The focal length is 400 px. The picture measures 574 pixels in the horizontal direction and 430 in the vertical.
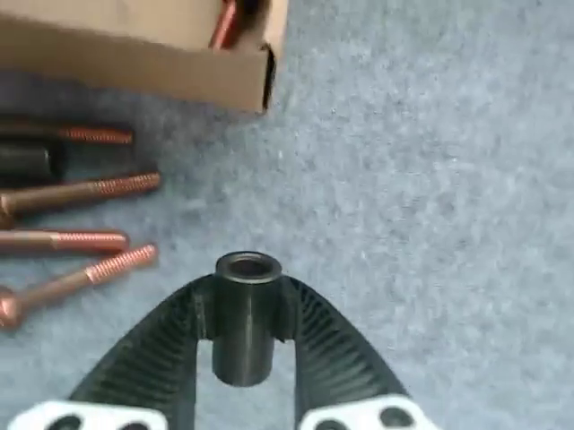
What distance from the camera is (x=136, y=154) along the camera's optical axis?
18.8 centimetres

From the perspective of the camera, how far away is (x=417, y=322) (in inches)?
7.21

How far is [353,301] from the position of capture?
0.186 m

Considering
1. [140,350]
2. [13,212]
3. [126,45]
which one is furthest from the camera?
[13,212]

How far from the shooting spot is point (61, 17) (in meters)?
0.179

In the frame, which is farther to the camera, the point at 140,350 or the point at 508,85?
the point at 508,85

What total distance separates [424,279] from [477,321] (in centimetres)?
3.1

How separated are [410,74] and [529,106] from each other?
0.058 meters

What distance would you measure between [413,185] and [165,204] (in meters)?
0.114

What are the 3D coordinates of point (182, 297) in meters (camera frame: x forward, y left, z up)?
(0.111, 0.030, -0.023)

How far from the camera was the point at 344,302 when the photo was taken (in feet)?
0.614

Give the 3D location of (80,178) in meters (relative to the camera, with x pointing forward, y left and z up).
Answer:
(0.185, 0.097, 0.017)

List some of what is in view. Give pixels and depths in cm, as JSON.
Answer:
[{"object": "sleeve", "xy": [244, 339], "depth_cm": 11.4}]

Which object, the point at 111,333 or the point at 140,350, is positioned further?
the point at 111,333

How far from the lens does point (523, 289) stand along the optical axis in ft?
0.612

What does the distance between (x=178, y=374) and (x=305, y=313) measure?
3.6 centimetres

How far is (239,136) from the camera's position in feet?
0.609

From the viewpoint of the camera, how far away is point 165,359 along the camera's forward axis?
0.090 metres
